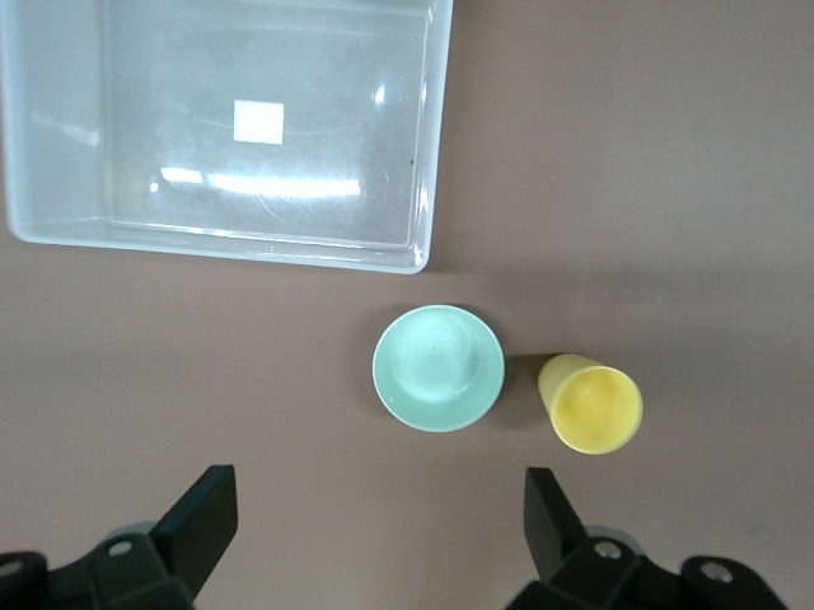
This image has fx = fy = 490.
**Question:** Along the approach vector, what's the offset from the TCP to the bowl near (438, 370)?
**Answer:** 319 mm

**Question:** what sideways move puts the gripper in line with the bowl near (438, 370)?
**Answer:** right: 36 mm

